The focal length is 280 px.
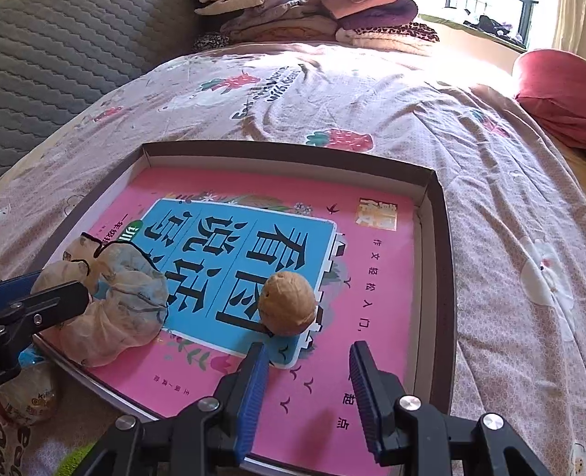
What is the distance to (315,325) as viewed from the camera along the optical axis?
15.1 cm

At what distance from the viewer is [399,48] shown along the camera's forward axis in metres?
0.808

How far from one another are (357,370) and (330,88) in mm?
439

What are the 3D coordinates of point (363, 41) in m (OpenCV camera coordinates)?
(0.233, -0.723, 0.818)

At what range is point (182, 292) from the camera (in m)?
0.172

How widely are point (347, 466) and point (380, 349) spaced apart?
64 millimetres

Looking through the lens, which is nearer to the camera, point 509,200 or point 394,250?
point 394,250

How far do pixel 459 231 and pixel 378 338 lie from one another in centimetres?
12.4

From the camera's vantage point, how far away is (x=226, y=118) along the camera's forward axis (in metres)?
0.354

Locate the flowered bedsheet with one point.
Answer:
(521, 213)

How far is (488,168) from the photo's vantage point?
26.4 cm

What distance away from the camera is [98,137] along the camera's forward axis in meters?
0.381

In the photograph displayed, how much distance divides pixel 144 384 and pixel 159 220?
0.141 m

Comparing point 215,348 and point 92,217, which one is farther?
point 92,217

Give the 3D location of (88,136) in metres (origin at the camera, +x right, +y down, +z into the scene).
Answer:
(-0.373, -0.199, 0.395)

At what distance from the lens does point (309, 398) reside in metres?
0.121

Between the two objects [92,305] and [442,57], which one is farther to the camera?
[442,57]

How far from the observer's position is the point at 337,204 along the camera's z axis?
0.221 meters
